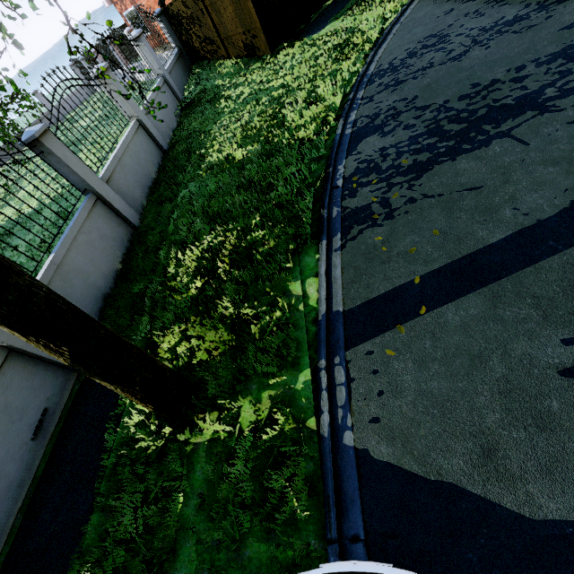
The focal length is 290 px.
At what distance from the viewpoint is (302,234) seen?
4.59 meters

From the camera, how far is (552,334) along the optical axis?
8.55ft

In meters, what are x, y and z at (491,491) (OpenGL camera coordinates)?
(1.58, -1.58, -2.22)

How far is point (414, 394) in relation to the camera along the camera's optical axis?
9.16 feet

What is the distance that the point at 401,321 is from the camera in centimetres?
324

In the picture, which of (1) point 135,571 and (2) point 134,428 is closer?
(1) point 135,571

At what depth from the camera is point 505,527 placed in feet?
6.84

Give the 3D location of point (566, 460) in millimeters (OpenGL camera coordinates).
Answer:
(2089, -1298, -2146)

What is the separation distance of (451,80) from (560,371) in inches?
217

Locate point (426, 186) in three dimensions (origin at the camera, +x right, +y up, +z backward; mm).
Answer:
(2039, 1475, -4195)

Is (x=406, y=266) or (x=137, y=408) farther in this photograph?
(x=137, y=408)

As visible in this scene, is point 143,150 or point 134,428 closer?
point 134,428

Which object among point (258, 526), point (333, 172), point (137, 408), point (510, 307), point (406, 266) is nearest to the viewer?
point (258, 526)

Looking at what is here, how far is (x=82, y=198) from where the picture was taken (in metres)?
9.39

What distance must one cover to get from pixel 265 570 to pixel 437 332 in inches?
107

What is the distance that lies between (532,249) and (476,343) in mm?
1259

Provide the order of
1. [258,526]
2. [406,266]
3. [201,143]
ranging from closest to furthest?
[258,526] → [406,266] → [201,143]

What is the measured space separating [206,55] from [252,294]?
13.6 meters

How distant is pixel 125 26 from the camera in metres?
24.5

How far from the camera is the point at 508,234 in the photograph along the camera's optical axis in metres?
3.29

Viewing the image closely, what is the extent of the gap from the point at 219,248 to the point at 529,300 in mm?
4287

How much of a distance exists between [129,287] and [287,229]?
3420 millimetres

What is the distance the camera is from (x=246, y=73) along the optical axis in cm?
1071
